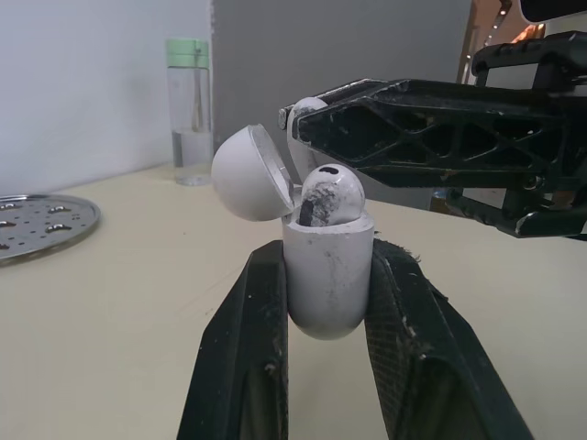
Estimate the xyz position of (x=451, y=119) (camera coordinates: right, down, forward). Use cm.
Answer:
(3.9, -2.5, 8.7)

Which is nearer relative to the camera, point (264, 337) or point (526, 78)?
point (264, 337)

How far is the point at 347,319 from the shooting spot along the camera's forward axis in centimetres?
7.8

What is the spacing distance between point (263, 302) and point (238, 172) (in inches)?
1.15

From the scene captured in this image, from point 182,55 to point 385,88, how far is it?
1.967ft

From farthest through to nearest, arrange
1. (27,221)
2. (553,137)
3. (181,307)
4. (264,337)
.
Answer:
1. (27,221)
2. (181,307)
3. (553,137)
4. (264,337)

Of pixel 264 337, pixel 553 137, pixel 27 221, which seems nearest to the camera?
pixel 264 337

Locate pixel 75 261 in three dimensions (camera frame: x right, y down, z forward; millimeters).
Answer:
(-235, 45, 383)

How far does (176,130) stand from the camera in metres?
0.638

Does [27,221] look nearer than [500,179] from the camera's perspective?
No

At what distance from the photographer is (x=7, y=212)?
0.478 m

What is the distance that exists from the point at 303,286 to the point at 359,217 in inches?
0.75

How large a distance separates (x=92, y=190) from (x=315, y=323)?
0.650m

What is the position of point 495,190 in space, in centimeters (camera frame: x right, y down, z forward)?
(6.1, -0.9, 10.8)

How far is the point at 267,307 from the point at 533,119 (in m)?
0.084

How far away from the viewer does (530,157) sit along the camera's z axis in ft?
0.317

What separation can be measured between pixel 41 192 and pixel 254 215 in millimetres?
634

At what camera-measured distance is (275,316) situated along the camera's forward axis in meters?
0.064

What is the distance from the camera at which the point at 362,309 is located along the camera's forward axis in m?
0.080

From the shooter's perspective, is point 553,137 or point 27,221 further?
point 27,221

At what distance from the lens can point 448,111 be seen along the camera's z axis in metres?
0.086

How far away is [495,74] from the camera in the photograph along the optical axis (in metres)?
0.115

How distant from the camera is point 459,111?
0.087 m
